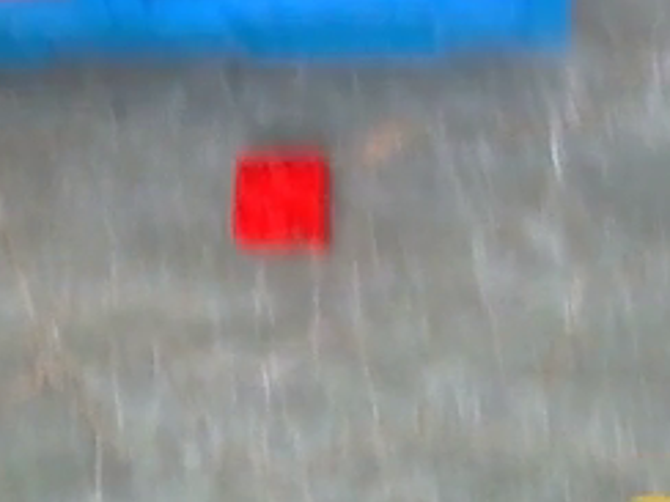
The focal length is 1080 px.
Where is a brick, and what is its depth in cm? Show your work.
Location: (281, 196)
Edge pixels: (232, 198), (330, 198)
Size in pixels = 330 - 232 = 98 px
Physical size ~ 3.5 cm
Depth = focal length * physical size / size in pixels = 1080 * 3.5 / 98 = 38.6 cm
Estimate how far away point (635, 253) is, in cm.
35.5
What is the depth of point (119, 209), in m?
0.418
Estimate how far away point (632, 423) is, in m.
0.339
